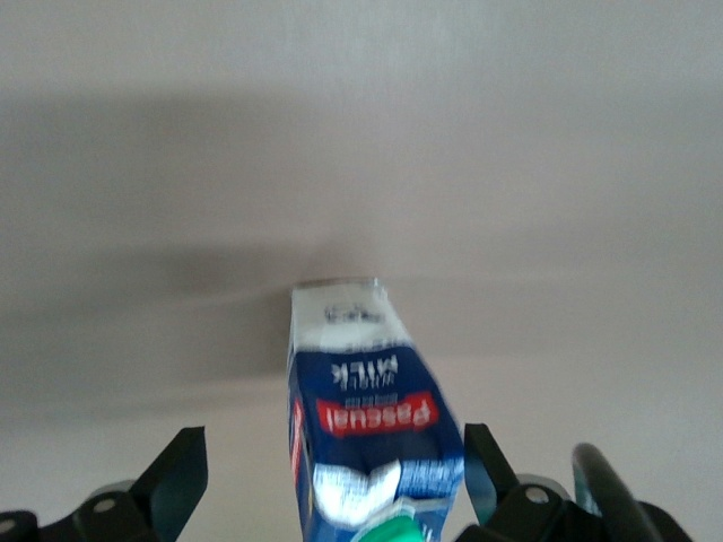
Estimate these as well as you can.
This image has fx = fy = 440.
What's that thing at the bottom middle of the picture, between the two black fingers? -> It's a blue and white milk carton with a red label.
What's the distance to the carton near (362, 419) from the camera position? -> The carton near (362, 419) sits about 193 millimetres away.
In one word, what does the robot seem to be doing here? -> Grasping
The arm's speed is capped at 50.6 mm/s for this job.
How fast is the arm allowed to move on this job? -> At most 50.6 mm/s
Range to the point at (221, 304)? -> Maybe 338 millimetres.
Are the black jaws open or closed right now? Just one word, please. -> Open
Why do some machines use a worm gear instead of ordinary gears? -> A worm gear gives a large speed reduction in a compact space and often resists being driven backwards.
